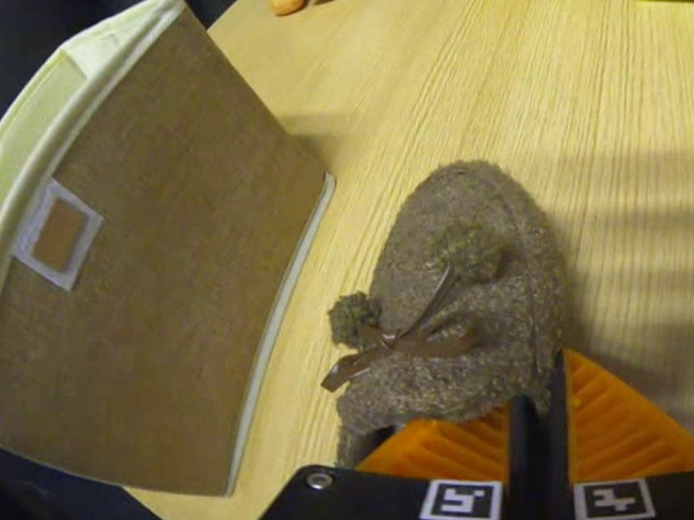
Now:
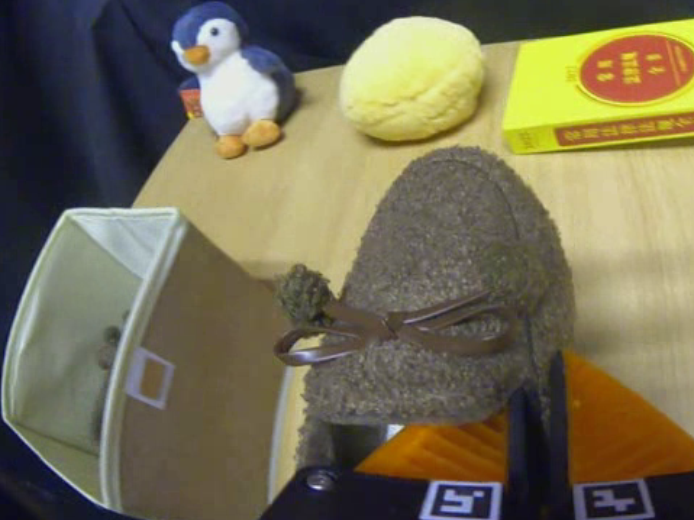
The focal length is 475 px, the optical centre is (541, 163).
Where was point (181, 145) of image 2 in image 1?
[234, 12]
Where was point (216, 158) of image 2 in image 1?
[270, 16]
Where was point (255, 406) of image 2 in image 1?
[234, 300]
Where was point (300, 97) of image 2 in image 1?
out of view
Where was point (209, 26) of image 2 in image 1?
out of view
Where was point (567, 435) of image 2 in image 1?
on the gripper
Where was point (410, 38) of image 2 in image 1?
out of view
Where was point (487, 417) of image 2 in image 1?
on the gripper
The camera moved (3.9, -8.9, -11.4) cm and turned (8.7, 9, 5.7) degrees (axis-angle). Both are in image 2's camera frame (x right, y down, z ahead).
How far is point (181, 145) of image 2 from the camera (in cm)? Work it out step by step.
Match in image 1: (234, 12)
Lens distortion: too large to triangulate
Depth by eye ~ 62.4 cm
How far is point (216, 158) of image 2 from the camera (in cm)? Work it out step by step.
Match in image 1: (270, 16)
Lens distortion: too large to triangulate
Depth by eye ~ 58.6 cm
